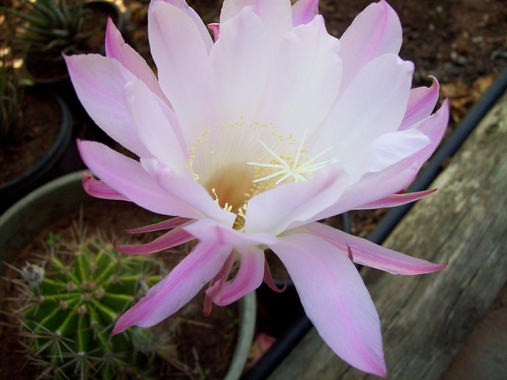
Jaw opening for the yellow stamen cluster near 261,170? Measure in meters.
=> 0.045 m, roughly.
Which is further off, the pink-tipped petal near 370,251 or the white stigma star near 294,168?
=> The white stigma star is further away.
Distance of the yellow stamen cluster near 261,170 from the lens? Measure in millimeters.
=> The depth is 213 mm.
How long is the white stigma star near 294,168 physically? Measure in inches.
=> Somewhere around 1.0 in.
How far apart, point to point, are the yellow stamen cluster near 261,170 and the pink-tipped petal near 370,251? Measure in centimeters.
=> roughly 5.7 cm
